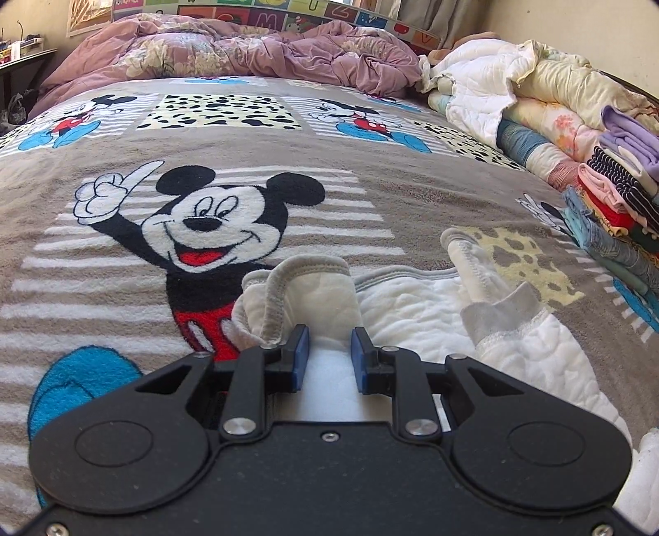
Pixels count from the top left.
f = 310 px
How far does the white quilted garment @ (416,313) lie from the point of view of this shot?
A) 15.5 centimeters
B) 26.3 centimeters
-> A)
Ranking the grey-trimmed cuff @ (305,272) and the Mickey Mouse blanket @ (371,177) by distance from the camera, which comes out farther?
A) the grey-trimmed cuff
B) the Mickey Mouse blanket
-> B)
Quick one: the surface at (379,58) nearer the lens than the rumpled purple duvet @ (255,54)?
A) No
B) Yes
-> A)
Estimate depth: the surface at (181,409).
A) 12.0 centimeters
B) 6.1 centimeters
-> B)
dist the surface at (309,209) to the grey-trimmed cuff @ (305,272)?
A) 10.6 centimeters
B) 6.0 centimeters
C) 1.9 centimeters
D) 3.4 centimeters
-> A)
